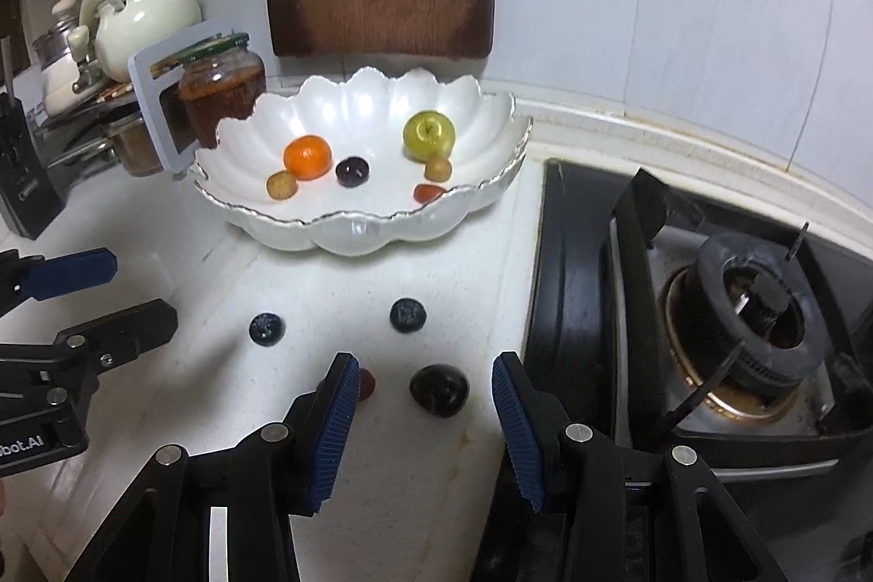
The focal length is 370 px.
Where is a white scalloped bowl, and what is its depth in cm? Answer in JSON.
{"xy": [361, 116], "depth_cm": 38.9}
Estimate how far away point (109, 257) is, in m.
0.146
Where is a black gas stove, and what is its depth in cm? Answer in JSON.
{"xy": [717, 329], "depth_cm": 15.4}
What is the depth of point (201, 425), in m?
0.172
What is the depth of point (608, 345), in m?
0.202
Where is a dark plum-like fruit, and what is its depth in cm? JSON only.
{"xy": [438, 387], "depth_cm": 17.2}
